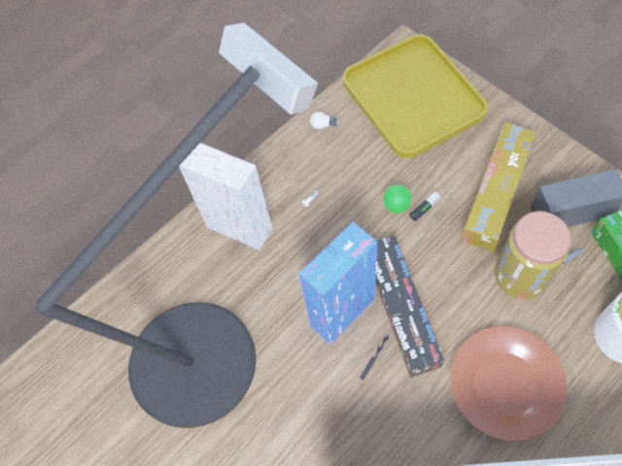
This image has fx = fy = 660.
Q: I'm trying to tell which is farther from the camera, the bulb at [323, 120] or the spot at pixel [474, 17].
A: That's the spot at pixel [474, 17].
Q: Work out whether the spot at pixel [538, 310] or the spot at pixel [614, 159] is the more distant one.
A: the spot at pixel [614, 159]
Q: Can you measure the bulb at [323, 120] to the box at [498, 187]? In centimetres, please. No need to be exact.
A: Roughly 28 cm in a straight line.
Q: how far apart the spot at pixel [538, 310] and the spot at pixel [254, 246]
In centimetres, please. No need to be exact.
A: It's about 39 cm.
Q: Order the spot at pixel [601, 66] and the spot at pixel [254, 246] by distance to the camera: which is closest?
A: That would be the spot at pixel [254, 246].
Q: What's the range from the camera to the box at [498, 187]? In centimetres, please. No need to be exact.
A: Maybe 90 cm.
